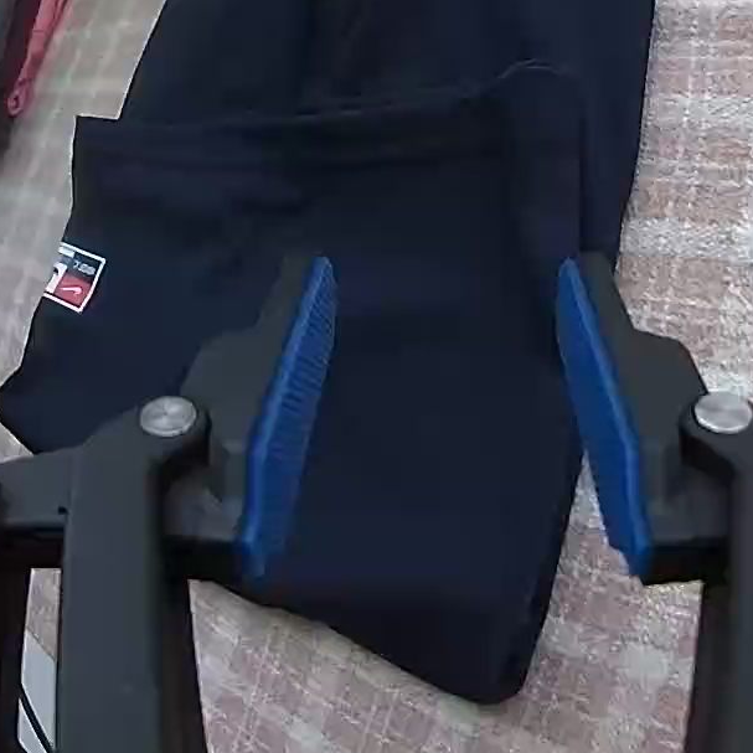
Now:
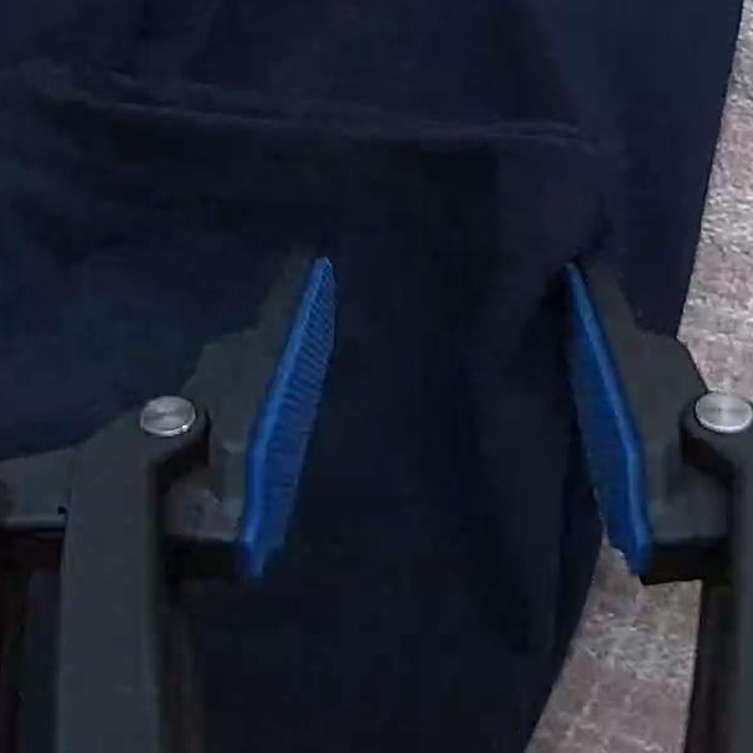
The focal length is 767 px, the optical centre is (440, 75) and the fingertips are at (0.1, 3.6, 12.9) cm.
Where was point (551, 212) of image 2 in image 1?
[550, 120]
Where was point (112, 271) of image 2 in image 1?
[294, 242]
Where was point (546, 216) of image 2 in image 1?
[547, 122]
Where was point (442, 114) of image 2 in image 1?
[489, 84]
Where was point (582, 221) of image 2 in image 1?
[567, 121]
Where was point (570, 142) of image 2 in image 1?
[556, 81]
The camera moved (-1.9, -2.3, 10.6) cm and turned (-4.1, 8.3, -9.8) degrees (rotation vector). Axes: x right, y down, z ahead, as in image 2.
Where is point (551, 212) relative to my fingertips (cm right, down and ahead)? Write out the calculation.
Match in image 1: (550, 120)
Lens distortion: small
Corrected for the turn = (550, 120) rotated by (4.1, -8.3, 9.8) degrees = (434, 73)
Disparity in y = 73 - 212 = -139 px
Pixels from centre = 73 - 75 = -2 px
Depth = (focal length * move down - pixels from centre * move ahead) / disparity = (767 * (-2.3) - (-2) * 10.6) / (-139) = (-1764.1 - (-21.2)) / (-139) = -1742.9 / (-139) = 12.5 cm
Right of the camera = (x - centre x) * depth / focal length = (551 - 440) * 12.5 / 767 = 1.8 cm
Down from the camera = (y - centre y) * depth / focal length = (212 - 75) * 12.5 / 767 = 2.2 cm
From the fingertips = (right, down, depth) - fingertips = (1.8, 2.2, 12.5) - (0.1, 3.6, 12.9) = (1.7, -1.4, -0.4) cm
Between the fingers? maybe
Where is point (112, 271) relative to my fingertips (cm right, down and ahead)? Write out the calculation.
Match in image 1: (294, 242)
Lens distortion: too large to triangulate
Depth by eye: about 16.0 cm
Right of the camera: about -7.5 cm
Down from the camera: about 4.5 cm
From the fingertips = (right, down, depth) - fingertips = (-7.5, 4.5, 16.0) - (0.1, 3.6, 12.9) = (-7.6, 0.9, 3.1) cm
Between the fingers? no
